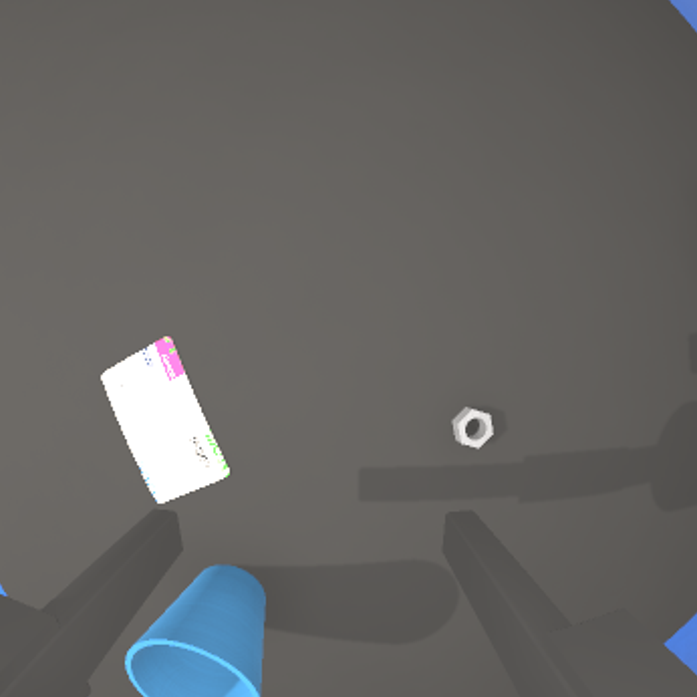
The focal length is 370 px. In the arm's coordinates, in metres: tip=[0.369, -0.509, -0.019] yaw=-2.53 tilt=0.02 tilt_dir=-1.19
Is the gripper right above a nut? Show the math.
Nut: pixel (480, 432)
Spot straight below the gripper: (316, 482)
Gap right in the picture: about 0.091 m
Gap up in the picture: about 0.028 m
Picture right, in the arm's axes = (cos(yaw), sin(yaw)) = (cos(-2.53), sin(-2.53)) = (-0.819, -0.574)
Picture up, in the arm's axes = (-sin(yaw), cos(yaw)) = (0.574, -0.819)
Move = gap right * picture right + gap up * picture up = 0.091 * (-0.819, -0.574) + 0.028 * (0.574, -0.819) = (-0.058, -0.075) m
Target = tip + move = (0.369, -0.509) + (-0.058, -0.075) = (0.311, -0.584) m
Distance to move = sqrt((-0.058)^2 + (-0.075)^2) = 0.095 m
Lined up (within 0.02 m)? 0.095 >= 0.02, so no
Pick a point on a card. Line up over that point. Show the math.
Card: pixel (164, 422)
Spot straight below the gripper: (316, 482)
Gap right in the picture: about -0.087 m
Gap up in the picture: about 0.034 m
Picture right, in the arm's axes = (cos(yaw), sin(yaw)) = (cos(-2.53), sin(-2.53)) = (-0.819, -0.574)
Picture up, in the arm's axes = (-sin(yaw), cos(yaw)) = (0.574, -0.819)
Move = gap right * picture right + gap up * picture up = -0.087 * (-0.819, -0.574) + 0.034 * (0.574, -0.819) = (0.091, 0.022) m
Target = tip + move = (0.369, -0.509) + (0.091, 0.022) = (0.460, -0.487) m
Distance to move = sqrt(0.091^2 + 0.022^2) = 0.094 m
Lined up already (within 0.02 m)? 0.094 >= 0.02, so no
